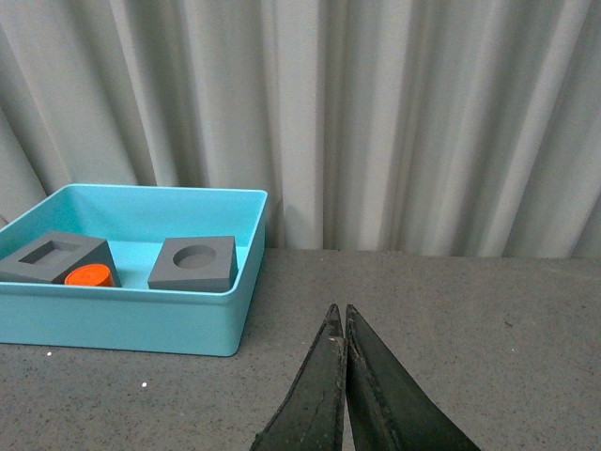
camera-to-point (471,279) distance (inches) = 21.4
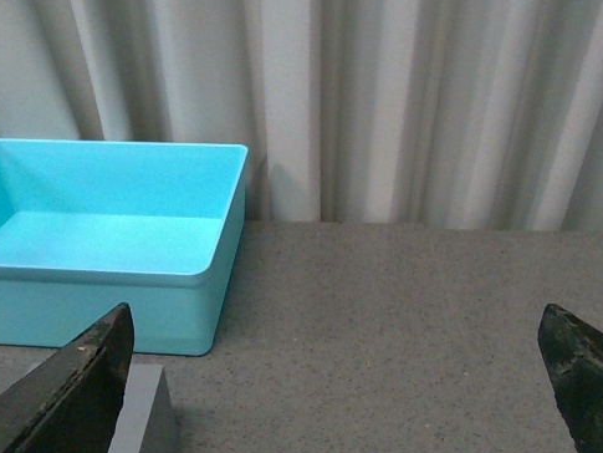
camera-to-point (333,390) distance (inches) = 16.1
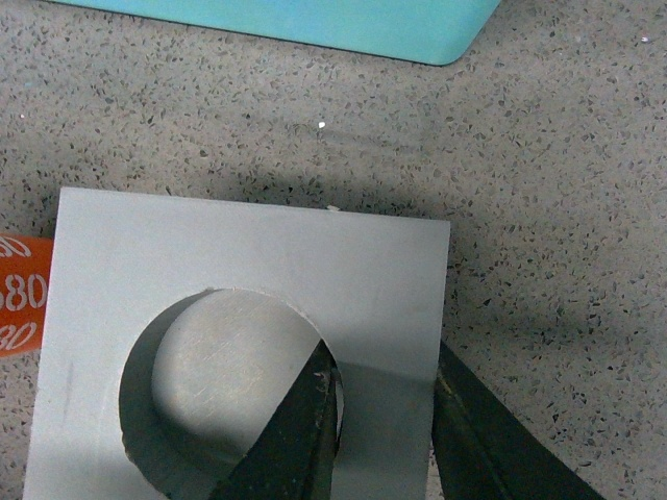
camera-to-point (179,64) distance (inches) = 6.9
